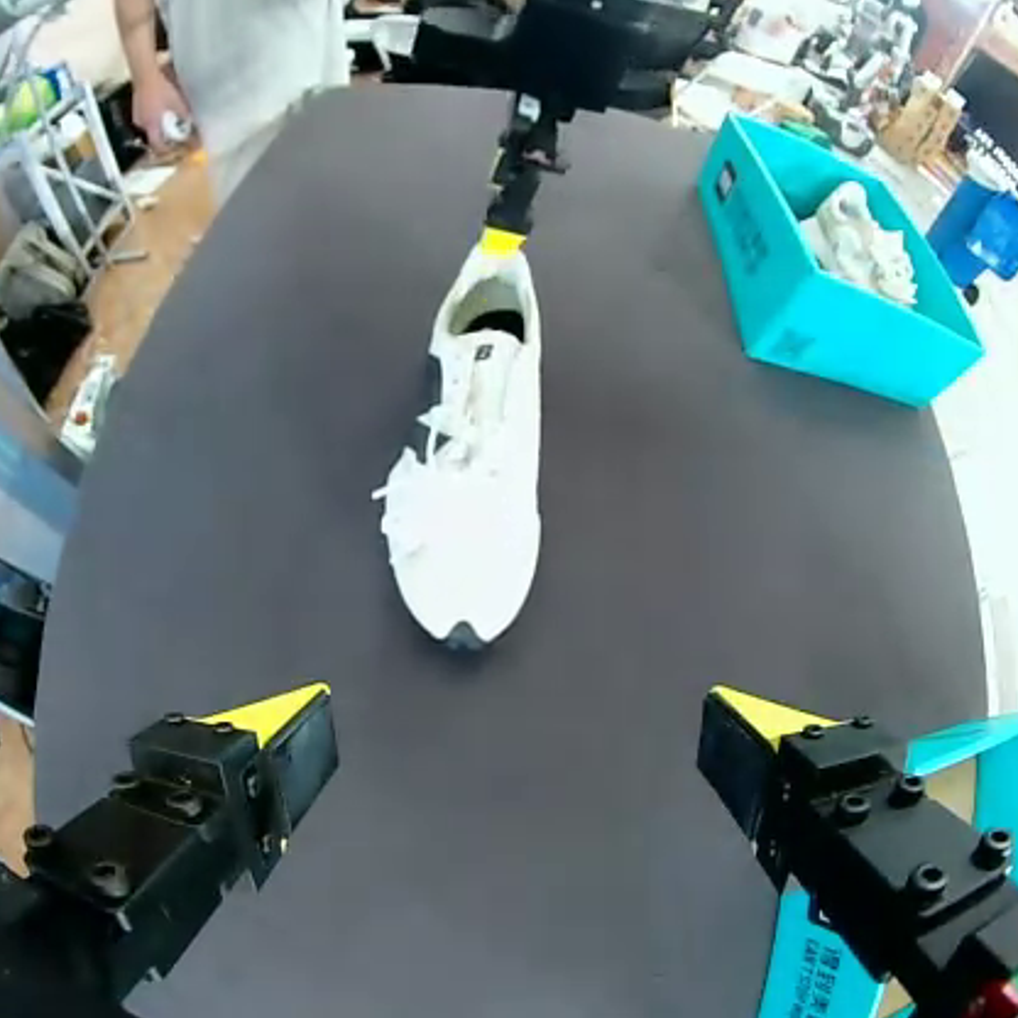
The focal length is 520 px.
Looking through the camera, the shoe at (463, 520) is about 31.8 cm away.
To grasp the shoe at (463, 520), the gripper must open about 9.2 cm.
